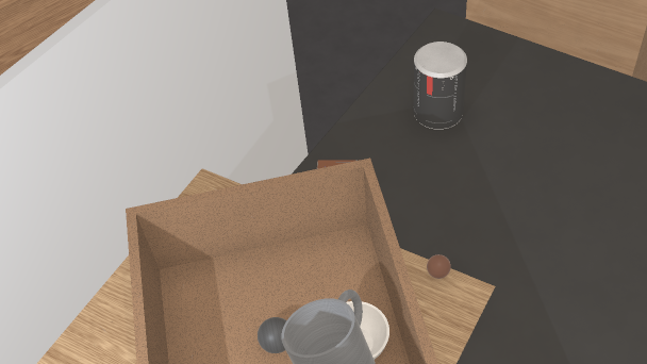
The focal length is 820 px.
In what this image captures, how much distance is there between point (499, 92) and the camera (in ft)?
4.07

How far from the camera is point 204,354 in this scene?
0.98 metres

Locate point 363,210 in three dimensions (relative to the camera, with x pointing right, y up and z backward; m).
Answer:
(0.052, -0.037, -1.067)

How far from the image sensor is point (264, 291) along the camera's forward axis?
40.81 inches

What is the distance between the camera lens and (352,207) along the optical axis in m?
1.06

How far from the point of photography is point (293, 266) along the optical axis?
105.7 cm

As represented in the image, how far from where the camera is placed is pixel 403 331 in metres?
0.94

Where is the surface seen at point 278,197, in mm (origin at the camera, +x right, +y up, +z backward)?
(-55, -19, -1013)

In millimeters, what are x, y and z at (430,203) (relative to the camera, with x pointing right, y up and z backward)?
(146, -30, -1112)

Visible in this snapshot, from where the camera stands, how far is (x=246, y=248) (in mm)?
1076

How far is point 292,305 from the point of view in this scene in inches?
40.12

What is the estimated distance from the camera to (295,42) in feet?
8.89
